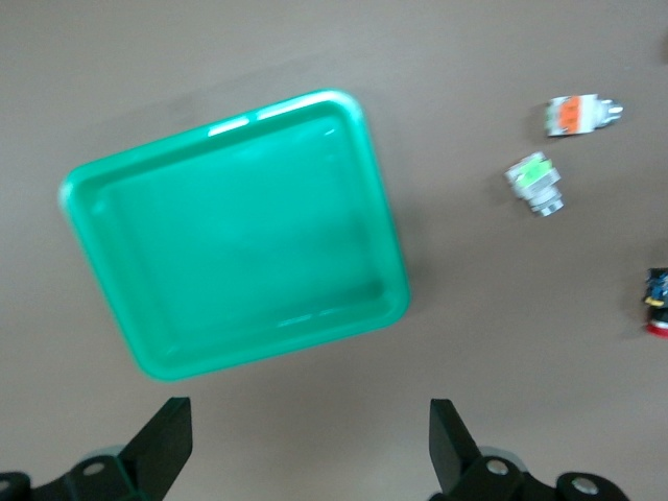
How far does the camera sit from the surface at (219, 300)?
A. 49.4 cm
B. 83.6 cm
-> A
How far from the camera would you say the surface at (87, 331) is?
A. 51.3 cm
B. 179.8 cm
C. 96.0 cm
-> A
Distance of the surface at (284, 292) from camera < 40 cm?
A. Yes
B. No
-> B
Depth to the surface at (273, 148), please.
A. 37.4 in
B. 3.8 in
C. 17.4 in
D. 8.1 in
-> C
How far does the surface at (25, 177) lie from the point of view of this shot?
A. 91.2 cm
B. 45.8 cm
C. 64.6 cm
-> B
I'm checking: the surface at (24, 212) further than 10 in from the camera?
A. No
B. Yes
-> B
